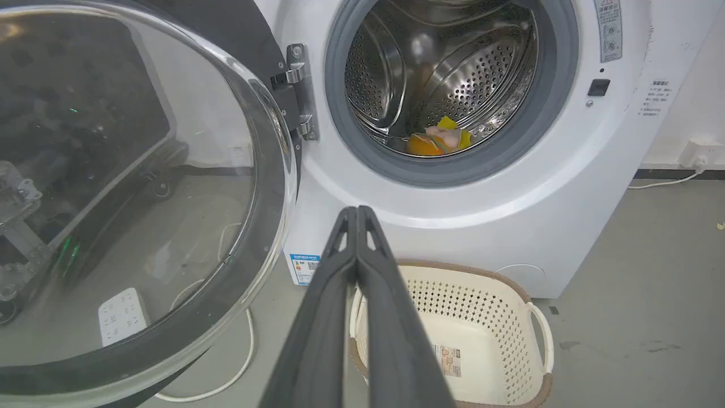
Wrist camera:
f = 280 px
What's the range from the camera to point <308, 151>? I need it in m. 0.472m.
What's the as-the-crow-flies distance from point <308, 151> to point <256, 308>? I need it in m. 0.432m.
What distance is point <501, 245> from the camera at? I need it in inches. 20.6in.
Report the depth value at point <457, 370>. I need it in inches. 20.6in.
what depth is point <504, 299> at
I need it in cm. 52.0cm.
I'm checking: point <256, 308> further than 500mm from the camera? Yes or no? Yes.
